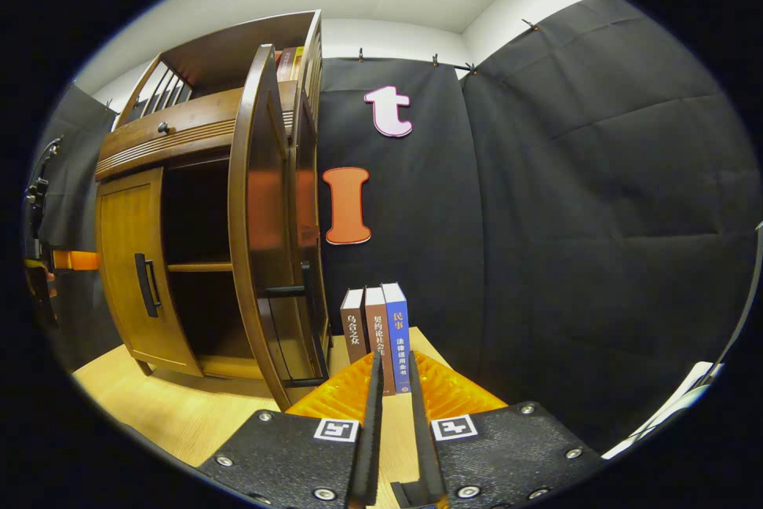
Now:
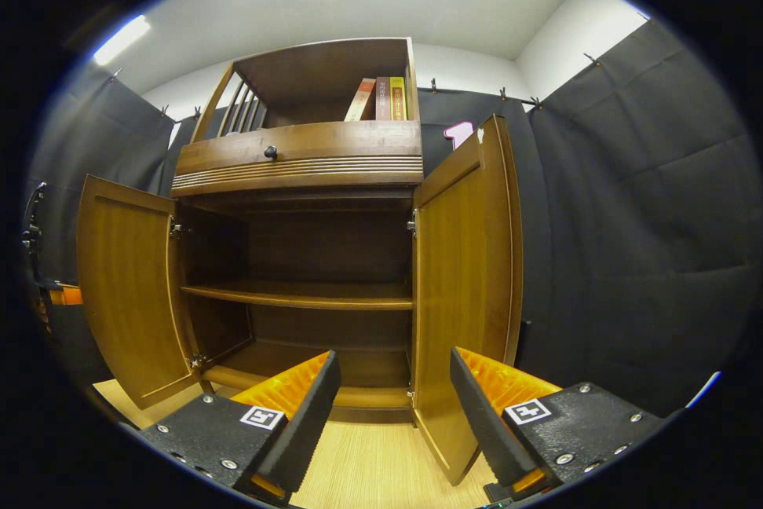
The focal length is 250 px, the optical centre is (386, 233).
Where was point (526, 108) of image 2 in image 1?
[459, 73]
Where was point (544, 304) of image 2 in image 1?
[478, 271]
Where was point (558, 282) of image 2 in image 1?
[492, 247]
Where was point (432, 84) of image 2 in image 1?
[359, 53]
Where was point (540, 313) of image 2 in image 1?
[474, 280]
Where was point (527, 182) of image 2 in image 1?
[454, 144]
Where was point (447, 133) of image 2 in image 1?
[368, 97]
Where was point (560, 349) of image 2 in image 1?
[500, 319]
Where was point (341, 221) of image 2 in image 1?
hidden
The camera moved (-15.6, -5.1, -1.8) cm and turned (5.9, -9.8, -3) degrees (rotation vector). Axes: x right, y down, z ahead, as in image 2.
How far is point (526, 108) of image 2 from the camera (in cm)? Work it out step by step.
Same point in image 1: (459, 73)
Lens distortion: too large to triangulate
Depth by eye ≈ 110.2 cm
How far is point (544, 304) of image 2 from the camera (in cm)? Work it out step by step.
Same point in image 1: (478, 271)
Lens distortion: too large to triangulate
Depth by eye ≈ 88.4 cm
